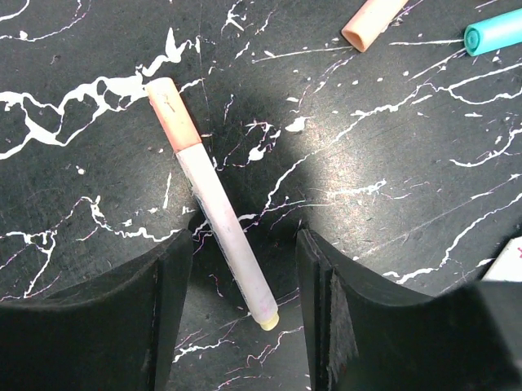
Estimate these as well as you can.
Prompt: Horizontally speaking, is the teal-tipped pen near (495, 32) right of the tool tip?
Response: Yes.

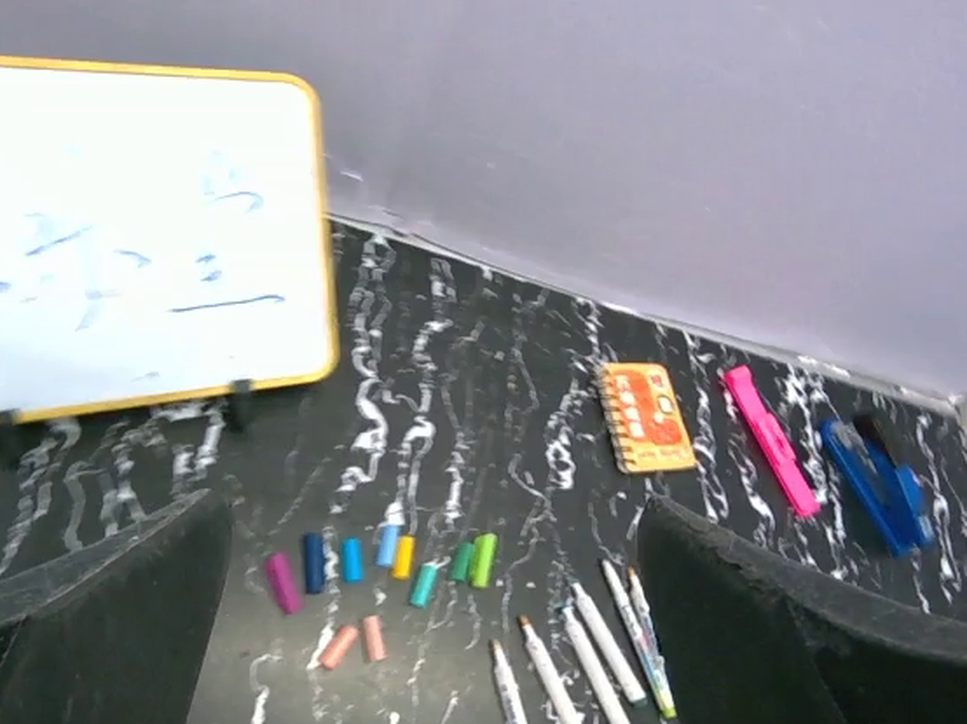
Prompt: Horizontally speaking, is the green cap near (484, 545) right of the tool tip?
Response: Yes.

